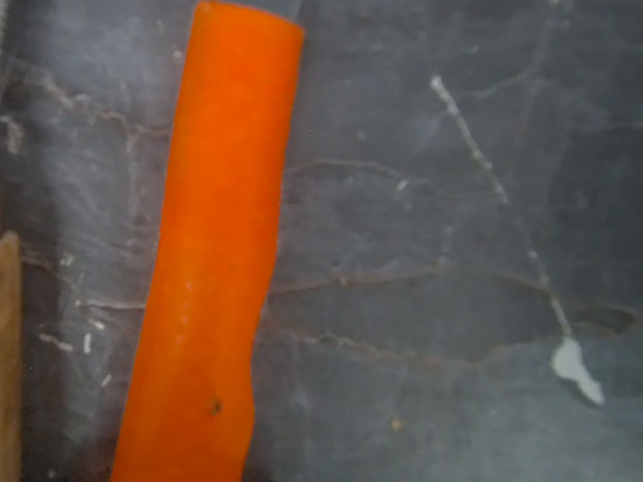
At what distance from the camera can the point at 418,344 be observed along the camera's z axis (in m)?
0.10

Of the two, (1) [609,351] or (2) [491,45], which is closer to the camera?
(2) [491,45]

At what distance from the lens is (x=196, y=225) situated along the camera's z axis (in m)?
0.07

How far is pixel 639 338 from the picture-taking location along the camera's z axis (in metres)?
0.11

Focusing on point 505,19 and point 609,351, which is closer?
point 505,19

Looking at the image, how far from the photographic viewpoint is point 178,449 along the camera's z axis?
0.07 metres

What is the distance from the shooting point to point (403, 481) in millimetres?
103

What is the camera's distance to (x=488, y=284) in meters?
0.10

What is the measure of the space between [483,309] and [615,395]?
0.03m

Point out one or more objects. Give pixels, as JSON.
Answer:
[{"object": "orange-handled sickle", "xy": [186, 298]}]

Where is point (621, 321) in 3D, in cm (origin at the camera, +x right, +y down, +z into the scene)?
(5.0, 1.4, 10.5)

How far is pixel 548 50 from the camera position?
0.286 ft

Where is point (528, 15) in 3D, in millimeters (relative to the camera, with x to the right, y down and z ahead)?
(29, -32, 85)

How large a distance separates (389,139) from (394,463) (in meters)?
0.06

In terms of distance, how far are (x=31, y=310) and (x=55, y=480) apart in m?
0.04

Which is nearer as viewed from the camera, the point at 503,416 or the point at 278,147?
the point at 278,147

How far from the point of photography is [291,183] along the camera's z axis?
81 millimetres

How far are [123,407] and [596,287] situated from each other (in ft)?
0.28
